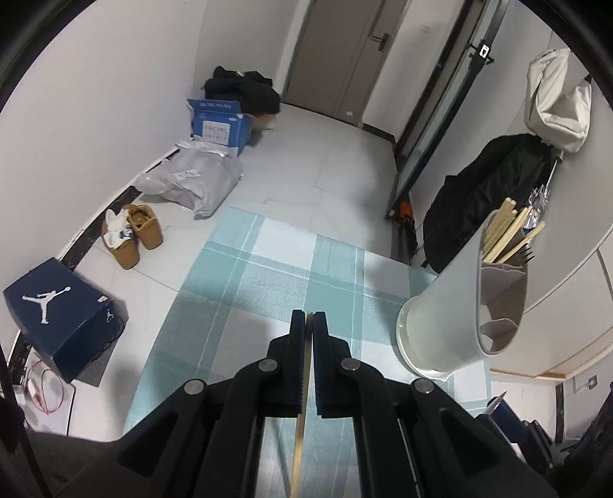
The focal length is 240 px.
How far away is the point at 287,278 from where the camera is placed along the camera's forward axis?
0.269m

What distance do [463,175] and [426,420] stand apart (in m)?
0.712

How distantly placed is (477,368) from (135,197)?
1.198 metres

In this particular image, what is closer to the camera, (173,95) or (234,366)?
(234,366)

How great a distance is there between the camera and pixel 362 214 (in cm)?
112.2

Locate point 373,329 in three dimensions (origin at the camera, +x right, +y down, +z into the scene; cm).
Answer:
(7.9, 7.9, 25.9)

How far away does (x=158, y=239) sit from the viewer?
2.292ft

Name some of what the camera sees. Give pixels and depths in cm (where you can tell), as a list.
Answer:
- shoe box [58, 310]
- door [345, 54]
- checked tablecloth [268, 276]: 26.5 cm

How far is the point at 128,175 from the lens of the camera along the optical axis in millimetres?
711

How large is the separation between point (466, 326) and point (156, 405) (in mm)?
276

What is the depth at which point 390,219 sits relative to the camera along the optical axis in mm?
1143

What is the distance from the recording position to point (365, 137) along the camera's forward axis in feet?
6.301

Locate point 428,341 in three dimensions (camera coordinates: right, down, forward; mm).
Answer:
(122, 79, 203)

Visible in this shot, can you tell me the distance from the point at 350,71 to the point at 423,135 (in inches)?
45.00

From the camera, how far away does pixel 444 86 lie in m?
1.097

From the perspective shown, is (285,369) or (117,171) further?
(117,171)

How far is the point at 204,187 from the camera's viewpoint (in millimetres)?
760

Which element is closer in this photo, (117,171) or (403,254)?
(117,171)
